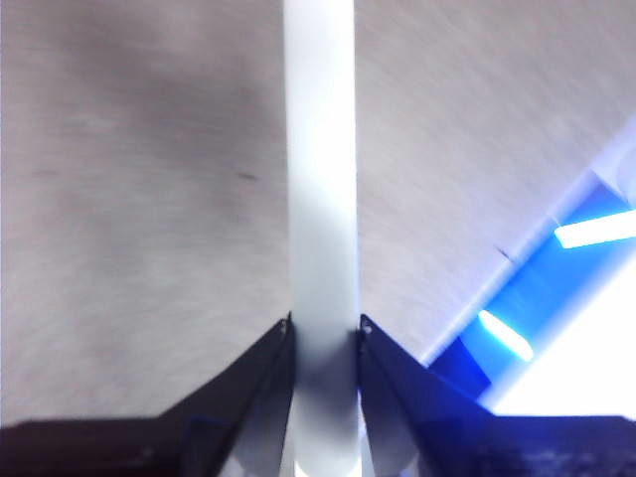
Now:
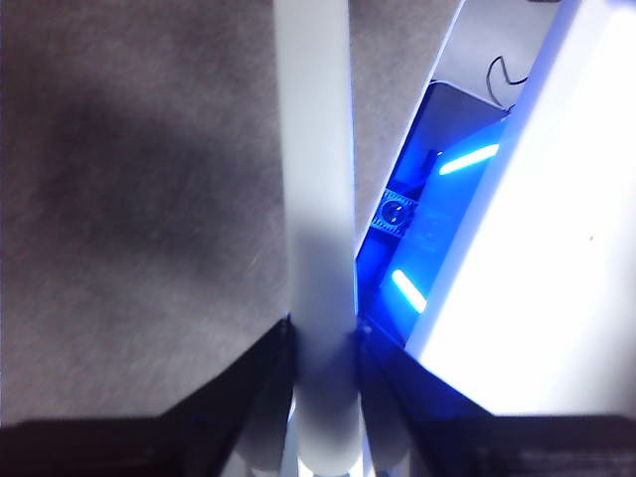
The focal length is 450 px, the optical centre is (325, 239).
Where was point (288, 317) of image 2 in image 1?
on the gripper
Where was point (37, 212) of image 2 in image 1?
hidden
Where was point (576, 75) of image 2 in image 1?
out of view
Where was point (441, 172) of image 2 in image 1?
[557, 243]
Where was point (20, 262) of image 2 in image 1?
hidden
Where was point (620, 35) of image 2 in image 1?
out of view
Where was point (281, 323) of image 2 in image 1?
on the gripper
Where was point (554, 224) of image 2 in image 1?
out of view
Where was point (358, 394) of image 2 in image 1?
moved
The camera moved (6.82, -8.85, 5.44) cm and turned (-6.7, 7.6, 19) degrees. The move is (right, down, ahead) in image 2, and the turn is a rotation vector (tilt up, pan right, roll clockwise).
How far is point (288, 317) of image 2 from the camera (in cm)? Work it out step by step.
In image 1: it moves with the camera, so can't triangulate
Estimated depth ≈ 12.8 cm
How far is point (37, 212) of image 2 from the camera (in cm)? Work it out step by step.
In image 1: hidden, so can't triangulate
Estimated depth ≈ 19.8 cm
